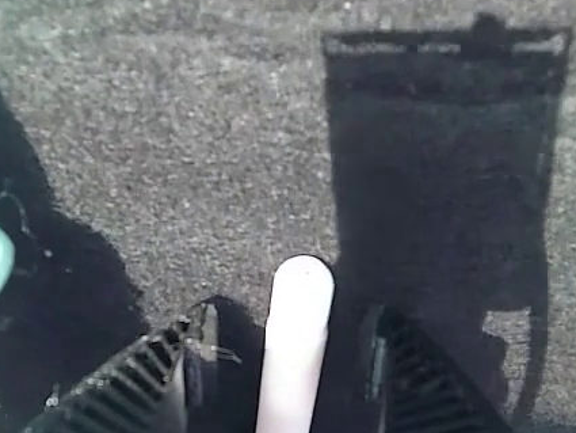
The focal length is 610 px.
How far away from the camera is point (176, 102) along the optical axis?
105 mm

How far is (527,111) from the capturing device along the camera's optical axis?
0.105 m

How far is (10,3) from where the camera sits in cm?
9.6

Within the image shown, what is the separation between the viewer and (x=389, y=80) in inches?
4.04

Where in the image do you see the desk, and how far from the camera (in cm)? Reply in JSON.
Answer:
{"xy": [148, 79], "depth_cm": 10.3}

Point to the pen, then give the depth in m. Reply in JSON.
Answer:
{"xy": [286, 376], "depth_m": 0.121}

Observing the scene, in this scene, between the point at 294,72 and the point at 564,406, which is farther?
the point at 564,406

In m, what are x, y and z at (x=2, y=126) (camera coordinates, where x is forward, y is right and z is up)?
(0.109, -0.052, 0.016)

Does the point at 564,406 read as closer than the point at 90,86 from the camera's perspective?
No

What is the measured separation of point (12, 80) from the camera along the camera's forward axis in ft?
0.339

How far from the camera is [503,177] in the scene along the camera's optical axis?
112mm

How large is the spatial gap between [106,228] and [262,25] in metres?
0.051

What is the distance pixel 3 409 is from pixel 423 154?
0.398 ft

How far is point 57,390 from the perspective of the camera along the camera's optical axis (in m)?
0.147

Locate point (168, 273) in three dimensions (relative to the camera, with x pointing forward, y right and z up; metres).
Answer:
(0.126, -0.025, -0.012)

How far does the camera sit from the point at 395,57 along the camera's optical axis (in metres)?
0.100

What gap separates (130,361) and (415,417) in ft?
0.164

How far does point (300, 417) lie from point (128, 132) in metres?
0.067

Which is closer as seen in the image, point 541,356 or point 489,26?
point 489,26
